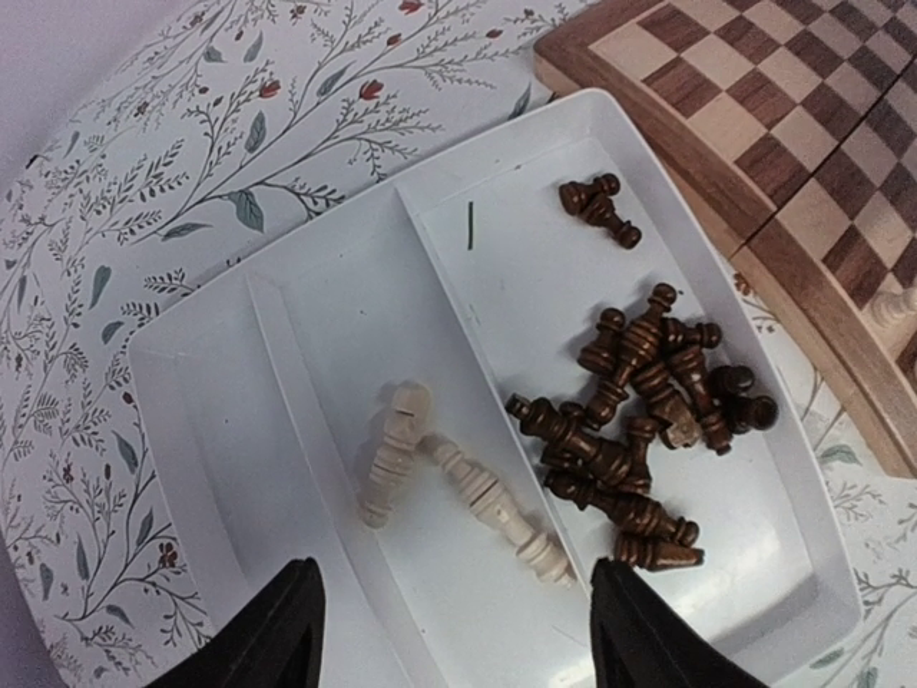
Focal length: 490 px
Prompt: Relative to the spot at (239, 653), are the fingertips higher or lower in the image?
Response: Higher

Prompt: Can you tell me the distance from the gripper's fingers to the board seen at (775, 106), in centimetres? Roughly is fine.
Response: Approximately 25 cm

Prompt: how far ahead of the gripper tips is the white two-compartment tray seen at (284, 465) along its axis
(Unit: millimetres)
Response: Approximately 112 mm

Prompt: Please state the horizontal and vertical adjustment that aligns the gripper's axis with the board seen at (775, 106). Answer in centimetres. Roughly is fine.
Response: 16 cm right, 11 cm up

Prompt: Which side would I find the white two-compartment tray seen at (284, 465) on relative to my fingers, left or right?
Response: Left

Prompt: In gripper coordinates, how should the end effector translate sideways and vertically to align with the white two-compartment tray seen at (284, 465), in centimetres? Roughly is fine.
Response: 8 cm left, 6 cm down

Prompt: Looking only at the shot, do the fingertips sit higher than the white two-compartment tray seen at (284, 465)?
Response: No

